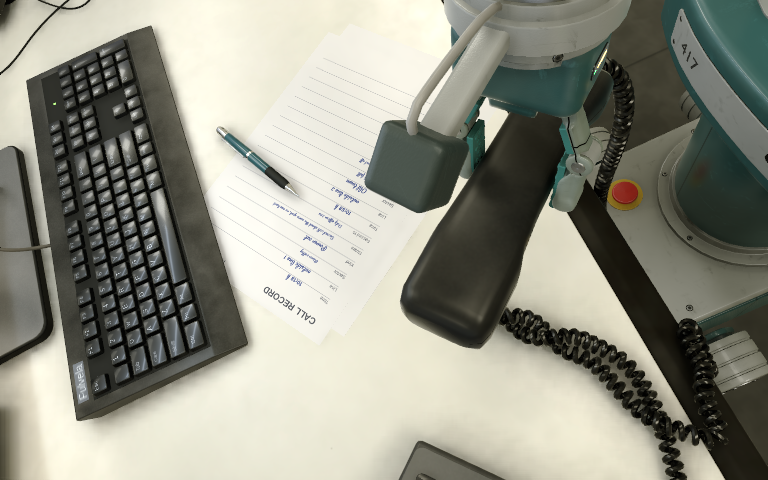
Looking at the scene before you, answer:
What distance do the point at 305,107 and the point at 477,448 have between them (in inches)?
15.33

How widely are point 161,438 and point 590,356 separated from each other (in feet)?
1.27

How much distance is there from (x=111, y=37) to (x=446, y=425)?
2.126 feet

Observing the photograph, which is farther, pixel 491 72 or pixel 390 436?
pixel 390 436

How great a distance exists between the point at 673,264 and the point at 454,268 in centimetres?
58.1

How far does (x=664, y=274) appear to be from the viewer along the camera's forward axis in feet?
2.42

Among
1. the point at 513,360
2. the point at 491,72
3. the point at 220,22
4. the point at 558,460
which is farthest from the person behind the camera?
the point at 220,22

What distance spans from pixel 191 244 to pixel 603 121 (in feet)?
3.54

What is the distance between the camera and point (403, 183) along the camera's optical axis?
17.9 cm

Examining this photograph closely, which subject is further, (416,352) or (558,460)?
(416,352)

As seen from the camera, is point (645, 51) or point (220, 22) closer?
point (220, 22)

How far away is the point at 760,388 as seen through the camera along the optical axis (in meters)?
1.06

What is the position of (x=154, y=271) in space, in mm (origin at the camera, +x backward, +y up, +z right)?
(-567, -31, -229)

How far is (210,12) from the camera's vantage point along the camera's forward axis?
717mm

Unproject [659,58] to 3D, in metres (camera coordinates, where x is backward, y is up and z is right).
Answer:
(-1.363, 0.436, 0.661)

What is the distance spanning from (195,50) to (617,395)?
601 millimetres

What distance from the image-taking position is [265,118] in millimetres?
631

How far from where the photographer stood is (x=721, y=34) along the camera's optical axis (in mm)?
429

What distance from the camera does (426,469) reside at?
1.374 ft

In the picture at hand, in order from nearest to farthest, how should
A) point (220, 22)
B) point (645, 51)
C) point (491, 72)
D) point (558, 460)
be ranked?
point (491, 72), point (558, 460), point (220, 22), point (645, 51)

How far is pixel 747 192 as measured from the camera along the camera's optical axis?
1.983 feet

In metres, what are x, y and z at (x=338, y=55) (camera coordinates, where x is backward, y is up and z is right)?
(-0.639, 0.207, -0.051)

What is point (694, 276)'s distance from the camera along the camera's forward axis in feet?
2.39
